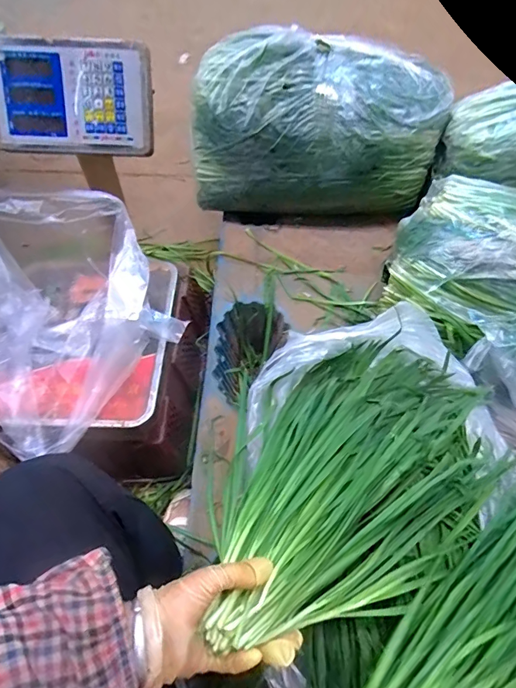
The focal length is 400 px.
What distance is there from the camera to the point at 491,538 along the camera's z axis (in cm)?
44.1

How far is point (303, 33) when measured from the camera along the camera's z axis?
77.3 centimetres

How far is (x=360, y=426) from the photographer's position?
0.507m

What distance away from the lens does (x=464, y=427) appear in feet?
1.700

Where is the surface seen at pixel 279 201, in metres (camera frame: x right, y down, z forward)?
(0.048, -0.310, 0.877)

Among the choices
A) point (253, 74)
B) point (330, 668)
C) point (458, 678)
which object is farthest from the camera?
point (253, 74)

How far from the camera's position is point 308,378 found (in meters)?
0.562

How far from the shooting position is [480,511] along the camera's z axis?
18.66 inches

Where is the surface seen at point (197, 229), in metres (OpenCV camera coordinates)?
(-0.176, -0.334, 1.170)

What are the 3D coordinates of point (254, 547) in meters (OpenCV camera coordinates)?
(-0.004, 0.189, 0.374)

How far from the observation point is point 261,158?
0.825m

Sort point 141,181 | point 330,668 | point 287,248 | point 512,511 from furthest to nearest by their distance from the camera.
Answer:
point 141,181
point 287,248
point 512,511
point 330,668

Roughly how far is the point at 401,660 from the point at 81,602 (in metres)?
0.280

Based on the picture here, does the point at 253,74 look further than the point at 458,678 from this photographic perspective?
Yes

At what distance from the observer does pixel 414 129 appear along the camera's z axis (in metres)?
0.780

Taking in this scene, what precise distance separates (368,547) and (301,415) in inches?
6.86

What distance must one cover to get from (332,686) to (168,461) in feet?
1.499

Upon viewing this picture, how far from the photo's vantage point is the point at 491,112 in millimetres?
759

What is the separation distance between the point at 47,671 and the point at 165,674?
8.6cm

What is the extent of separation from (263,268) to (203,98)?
13.82 inches

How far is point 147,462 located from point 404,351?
1.629ft

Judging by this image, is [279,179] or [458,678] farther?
[279,179]

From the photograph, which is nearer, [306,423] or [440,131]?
[306,423]
